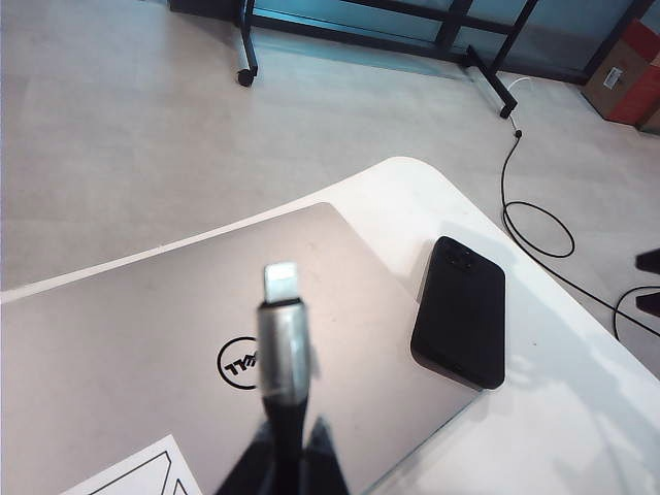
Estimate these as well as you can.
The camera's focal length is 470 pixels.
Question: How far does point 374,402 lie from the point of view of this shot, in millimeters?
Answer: 340 mm

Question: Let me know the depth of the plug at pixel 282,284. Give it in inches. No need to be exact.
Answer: 4 in

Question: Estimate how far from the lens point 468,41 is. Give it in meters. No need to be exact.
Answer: 2.49 m

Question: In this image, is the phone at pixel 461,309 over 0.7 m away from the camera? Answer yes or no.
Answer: No

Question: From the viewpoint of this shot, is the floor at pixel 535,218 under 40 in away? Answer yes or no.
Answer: No

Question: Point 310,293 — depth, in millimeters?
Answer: 386 mm

